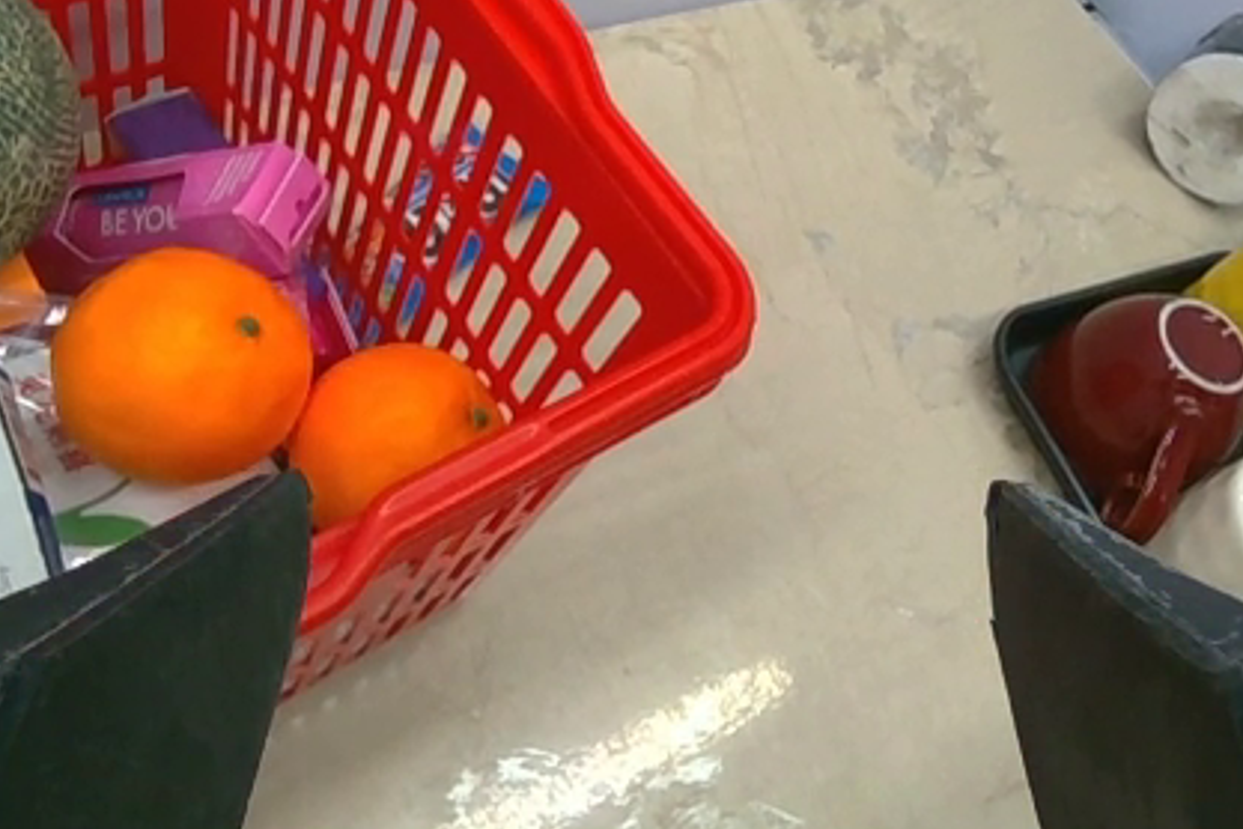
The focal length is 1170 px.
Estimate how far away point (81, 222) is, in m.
0.448
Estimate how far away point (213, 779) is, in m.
0.117
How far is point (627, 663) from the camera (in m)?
0.496
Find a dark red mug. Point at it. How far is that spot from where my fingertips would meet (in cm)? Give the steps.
Where the fingertips would meet: pixel (643, 503), depth: about 14.8 cm
Dark red mug: pixel (1143, 389), depth: about 58.7 cm
Ahead = object depth - fingertip depth = 58.7 - 14.8 = 43.9 cm
Right of the fingertips: about 22.9 cm
Down from the fingertips: about 1.5 cm
Distance = sqrt(ahead^2 + right^2 + down^2) = sqrt(43.9^2 + 22.9^2 + 1.5^2) = 49.5 cm
